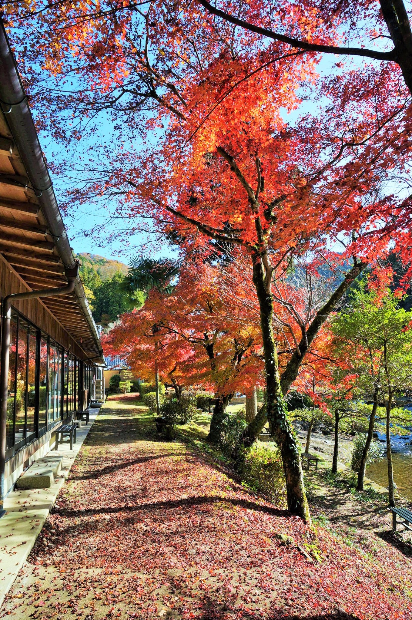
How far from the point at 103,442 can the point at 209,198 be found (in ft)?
25.7

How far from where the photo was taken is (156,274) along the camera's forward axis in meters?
19.5

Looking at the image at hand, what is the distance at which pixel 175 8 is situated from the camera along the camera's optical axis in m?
5.03

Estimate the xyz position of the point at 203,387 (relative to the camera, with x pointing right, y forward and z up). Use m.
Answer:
(-0.10, 13.18, -2.95)

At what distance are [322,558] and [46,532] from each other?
361cm

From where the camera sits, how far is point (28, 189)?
9.30 feet

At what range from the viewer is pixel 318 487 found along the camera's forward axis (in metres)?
11.0

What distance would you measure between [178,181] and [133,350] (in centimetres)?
932

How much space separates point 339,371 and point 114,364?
36.9 meters

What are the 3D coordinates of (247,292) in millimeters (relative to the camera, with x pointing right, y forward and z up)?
(1074, 9070, 454)

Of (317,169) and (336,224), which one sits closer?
(336,224)

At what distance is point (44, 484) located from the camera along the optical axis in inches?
223

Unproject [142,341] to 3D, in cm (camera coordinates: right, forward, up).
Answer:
(-262, 1426, -131)

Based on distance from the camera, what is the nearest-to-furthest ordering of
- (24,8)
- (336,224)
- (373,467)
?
(24,8)
(336,224)
(373,467)

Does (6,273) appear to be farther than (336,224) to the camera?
No

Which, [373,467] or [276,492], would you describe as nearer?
[276,492]

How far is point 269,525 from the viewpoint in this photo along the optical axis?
16.8 ft

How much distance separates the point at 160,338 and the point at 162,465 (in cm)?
673

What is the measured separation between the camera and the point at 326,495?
34.0ft

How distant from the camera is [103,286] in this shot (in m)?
53.1

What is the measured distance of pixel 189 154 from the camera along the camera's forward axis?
6973 mm

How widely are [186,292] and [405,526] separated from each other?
29.1ft

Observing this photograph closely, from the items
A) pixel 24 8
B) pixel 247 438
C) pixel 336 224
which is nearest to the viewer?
pixel 24 8
